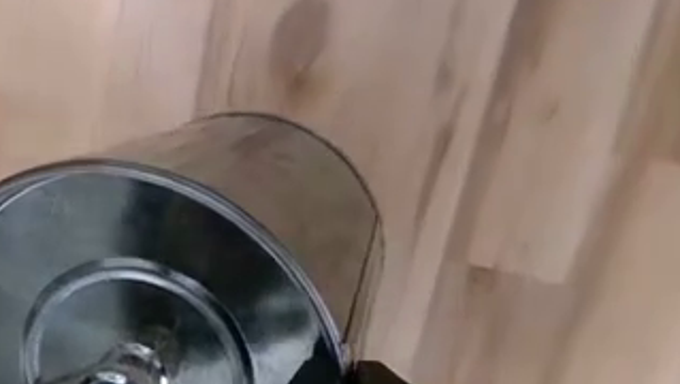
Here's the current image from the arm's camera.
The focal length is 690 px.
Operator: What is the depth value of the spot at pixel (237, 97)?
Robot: About 0.234 metres
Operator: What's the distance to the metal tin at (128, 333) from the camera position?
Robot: About 0.113 metres
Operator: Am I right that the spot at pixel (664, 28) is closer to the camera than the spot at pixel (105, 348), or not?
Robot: Nope
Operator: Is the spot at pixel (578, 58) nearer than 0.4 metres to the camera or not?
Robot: Yep
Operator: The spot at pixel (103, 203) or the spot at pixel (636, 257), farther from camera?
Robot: The spot at pixel (636, 257)
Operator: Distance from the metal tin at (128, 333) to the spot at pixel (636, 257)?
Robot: About 0.189 metres
